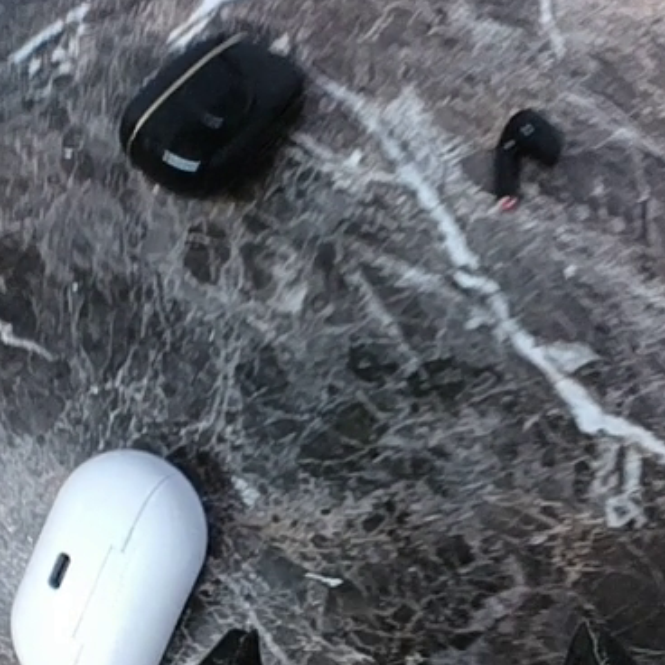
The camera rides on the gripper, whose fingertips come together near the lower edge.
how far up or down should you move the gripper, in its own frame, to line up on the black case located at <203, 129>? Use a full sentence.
The up/down move of the end effector in its own frame that lines it up with the black case located at <203, 129> is 2.9 in up.
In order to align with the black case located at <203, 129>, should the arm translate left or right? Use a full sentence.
Relative to the gripper, the black case located at <203, 129> is on the left.
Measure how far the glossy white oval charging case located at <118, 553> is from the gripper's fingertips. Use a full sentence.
From the end effector fingertips to the glossy white oval charging case located at <118, 553> it is 2.8 in.
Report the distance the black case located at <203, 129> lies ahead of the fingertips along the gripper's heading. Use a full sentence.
The forward distance from the fingertips along the approach axis to the black case located at <203, 129> is 4.0 in.
